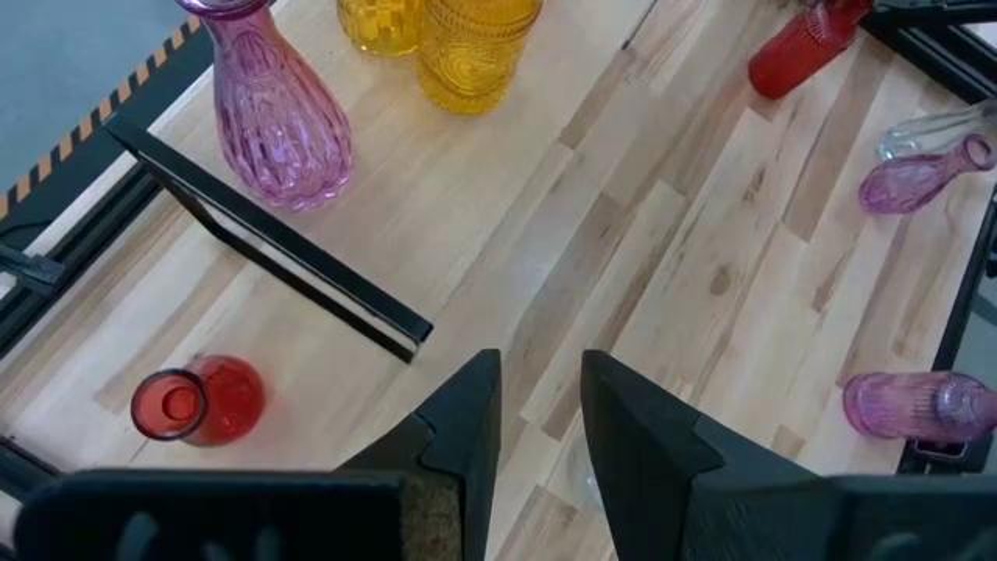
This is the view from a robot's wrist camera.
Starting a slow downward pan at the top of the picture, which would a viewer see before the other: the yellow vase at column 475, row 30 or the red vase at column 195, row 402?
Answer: the yellow vase
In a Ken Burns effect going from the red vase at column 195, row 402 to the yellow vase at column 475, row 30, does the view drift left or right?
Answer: right
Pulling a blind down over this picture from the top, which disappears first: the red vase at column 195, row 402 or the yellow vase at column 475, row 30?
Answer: the yellow vase
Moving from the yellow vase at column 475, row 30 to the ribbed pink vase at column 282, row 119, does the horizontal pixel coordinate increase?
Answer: no
